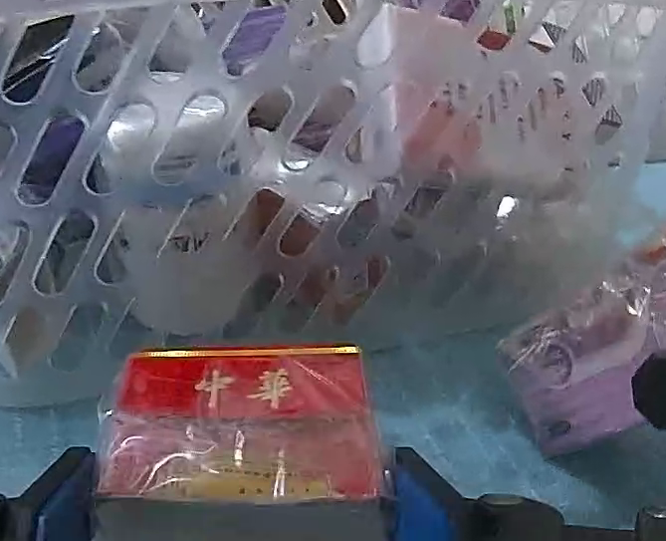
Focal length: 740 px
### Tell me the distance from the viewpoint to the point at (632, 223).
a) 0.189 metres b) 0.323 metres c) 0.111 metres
b) 0.323 metres

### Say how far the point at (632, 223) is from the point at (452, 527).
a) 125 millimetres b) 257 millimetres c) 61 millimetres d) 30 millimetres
b) 257 millimetres

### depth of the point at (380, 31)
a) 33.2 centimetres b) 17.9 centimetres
b) 17.9 centimetres

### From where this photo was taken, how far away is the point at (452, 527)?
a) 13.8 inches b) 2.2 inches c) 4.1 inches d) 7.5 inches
c) 4.1 inches

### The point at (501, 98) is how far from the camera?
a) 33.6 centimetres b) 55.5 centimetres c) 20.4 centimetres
c) 20.4 centimetres

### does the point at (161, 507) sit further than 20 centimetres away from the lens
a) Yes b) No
b) No

